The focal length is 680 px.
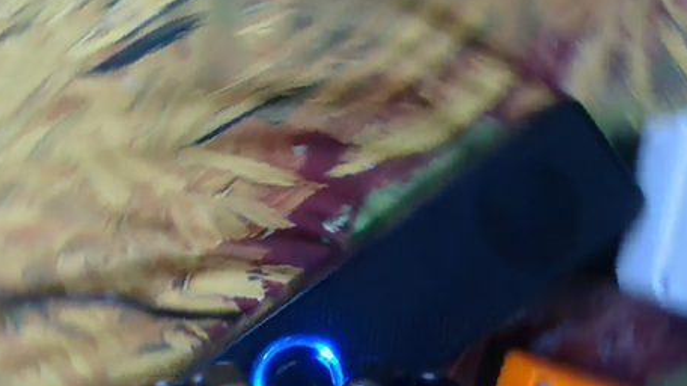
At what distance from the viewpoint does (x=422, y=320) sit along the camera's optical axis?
0.280 metres

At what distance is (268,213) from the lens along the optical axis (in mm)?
329

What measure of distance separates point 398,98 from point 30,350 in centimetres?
21.3

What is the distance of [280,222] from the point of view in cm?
33.0

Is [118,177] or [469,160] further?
[118,177]

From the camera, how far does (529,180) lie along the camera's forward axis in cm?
28.7

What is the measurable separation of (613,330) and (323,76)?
0.618ft

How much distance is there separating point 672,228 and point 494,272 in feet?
0.246

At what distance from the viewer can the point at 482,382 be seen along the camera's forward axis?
0.330m

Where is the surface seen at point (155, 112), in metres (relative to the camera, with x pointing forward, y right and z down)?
(0.324, -0.090, -0.039)

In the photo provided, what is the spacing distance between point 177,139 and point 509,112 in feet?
0.541

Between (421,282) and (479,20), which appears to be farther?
(479,20)

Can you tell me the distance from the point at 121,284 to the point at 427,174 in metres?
0.157

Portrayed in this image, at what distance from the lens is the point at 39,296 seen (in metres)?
0.316

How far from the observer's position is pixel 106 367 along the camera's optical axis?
0.320m

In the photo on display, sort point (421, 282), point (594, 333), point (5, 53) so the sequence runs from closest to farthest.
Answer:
point (421, 282) < point (5, 53) < point (594, 333)

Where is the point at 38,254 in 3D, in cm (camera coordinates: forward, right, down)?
(31.7, -14.4, 2.9)

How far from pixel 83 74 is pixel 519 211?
21.0cm

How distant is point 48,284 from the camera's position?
317mm

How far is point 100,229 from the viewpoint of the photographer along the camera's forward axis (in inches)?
12.59

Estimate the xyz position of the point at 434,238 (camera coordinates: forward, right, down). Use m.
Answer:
(0.281, 0.037, 0.019)

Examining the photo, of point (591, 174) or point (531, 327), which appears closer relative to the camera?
point (591, 174)

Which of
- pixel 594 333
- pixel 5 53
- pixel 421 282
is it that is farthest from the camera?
pixel 594 333
